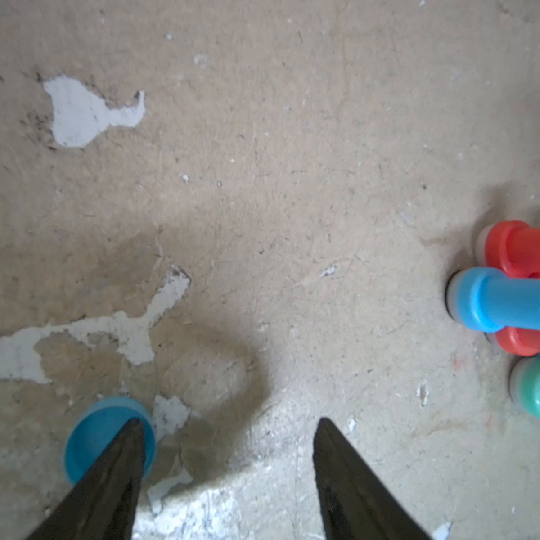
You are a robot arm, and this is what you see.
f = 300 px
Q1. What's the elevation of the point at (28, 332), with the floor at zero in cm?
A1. 0.0 cm.

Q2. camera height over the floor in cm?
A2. 10.6 cm.

